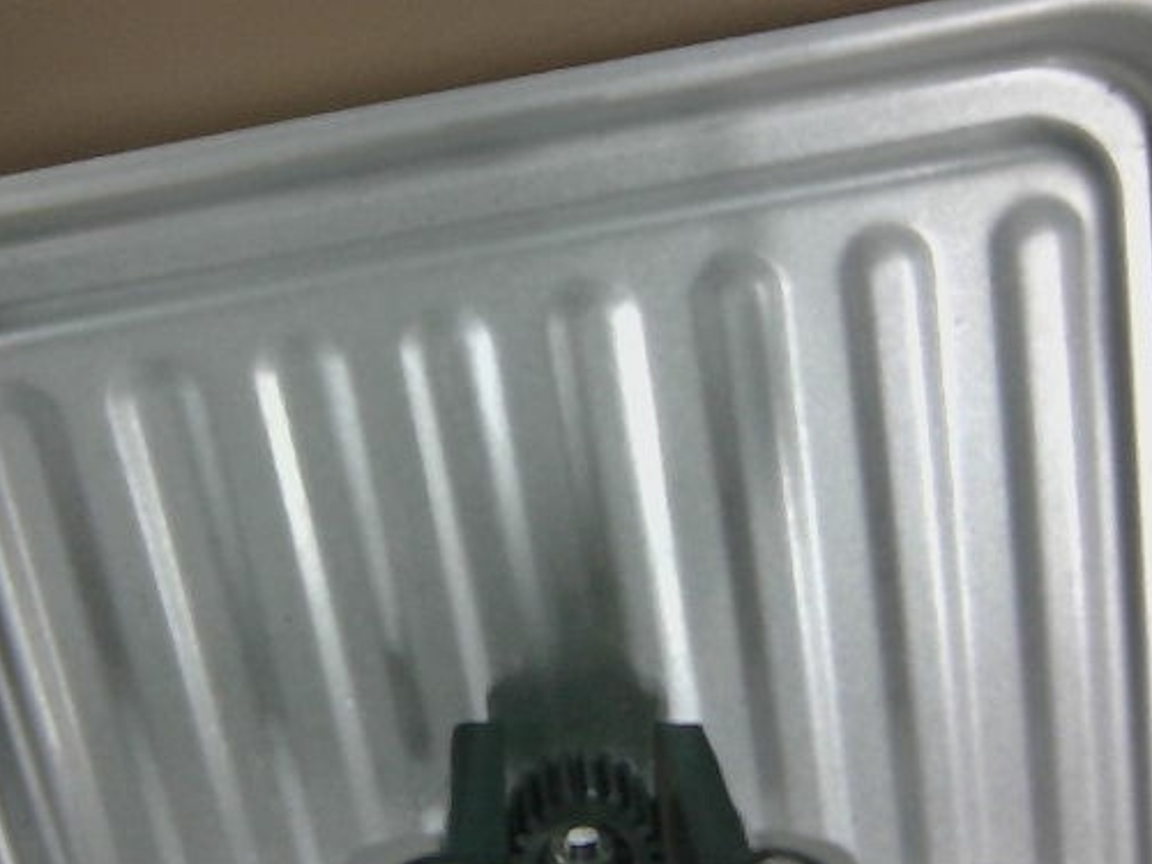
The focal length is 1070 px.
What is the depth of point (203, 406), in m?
0.149
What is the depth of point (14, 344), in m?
0.146
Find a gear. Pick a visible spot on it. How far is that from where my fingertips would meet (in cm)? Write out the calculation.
Where the fingertips would meet: pixel (578, 791), depth ≈ 16.0 cm
Gear: pixel (584, 842), depth ≈ 14.0 cm
Ahead = object depth − fingertip depth = 14.0 − 16.0 = -2.0 cm
Right of the fingertips ≈ -0.1 cm
Down from the fingertips ≈ 0.0 cm
Distance = √(ahead² + right² + down²) = √((-2.0)² + (-0.1)² + 0.0²) = 2.0 cm
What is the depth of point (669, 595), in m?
0.156
